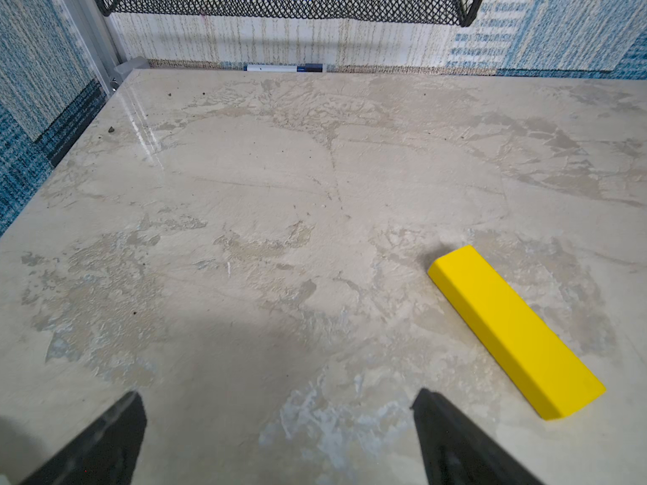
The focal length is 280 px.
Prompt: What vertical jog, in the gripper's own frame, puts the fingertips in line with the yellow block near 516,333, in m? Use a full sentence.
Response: The up/down move of the end effector in its own frame that lines it up with the yellow block near 516,333 is 0.024 metres down.

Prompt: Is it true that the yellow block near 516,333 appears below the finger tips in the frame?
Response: No.

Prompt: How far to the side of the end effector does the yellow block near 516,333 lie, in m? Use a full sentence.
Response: The horizontal offset in the image from the tool tip to the yellow block near 516,333 is 0.127 metres right.

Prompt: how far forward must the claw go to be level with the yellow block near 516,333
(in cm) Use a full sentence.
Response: Along where the gripper points, the separation between its tips and the yellow block near 516,333 is 5.8 centimetres.

